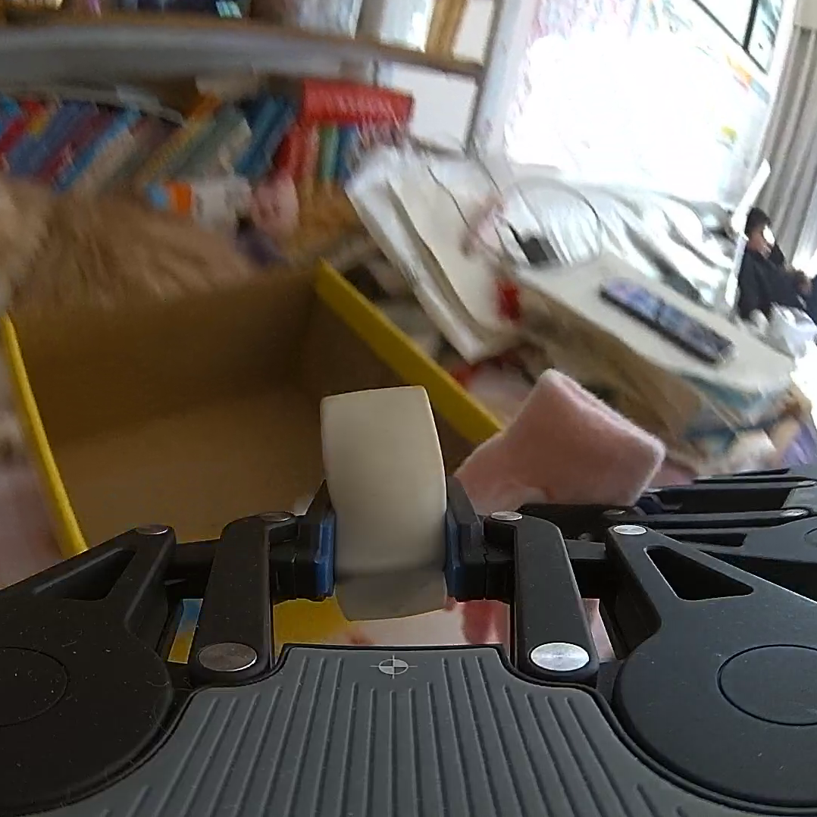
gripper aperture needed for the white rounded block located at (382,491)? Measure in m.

0.024 m, roughly.

